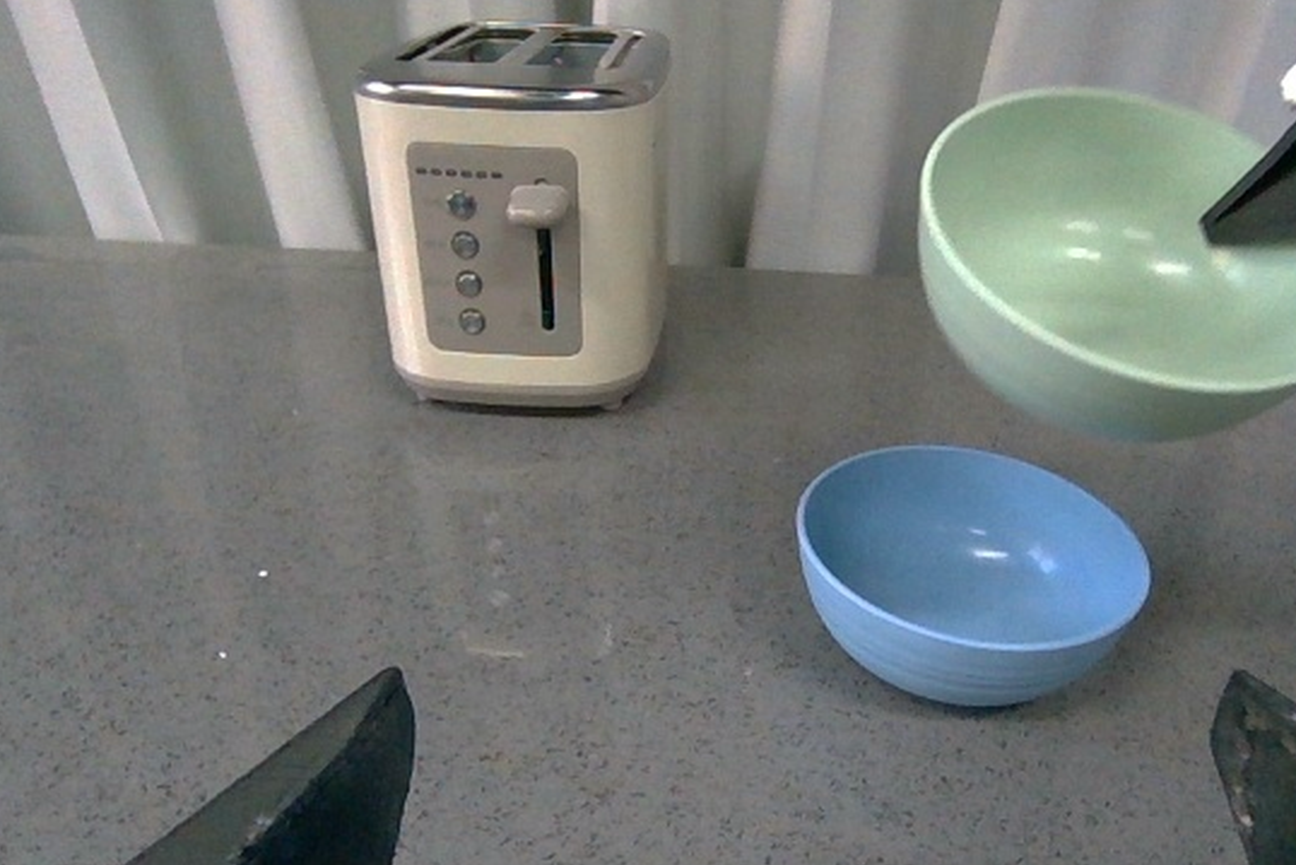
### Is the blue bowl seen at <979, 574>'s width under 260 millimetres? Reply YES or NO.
YES

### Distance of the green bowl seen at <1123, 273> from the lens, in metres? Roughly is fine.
0.37 metres

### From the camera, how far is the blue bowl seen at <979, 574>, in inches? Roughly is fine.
16 inches

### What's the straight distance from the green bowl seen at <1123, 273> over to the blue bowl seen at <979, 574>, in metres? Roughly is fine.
0.14 metres

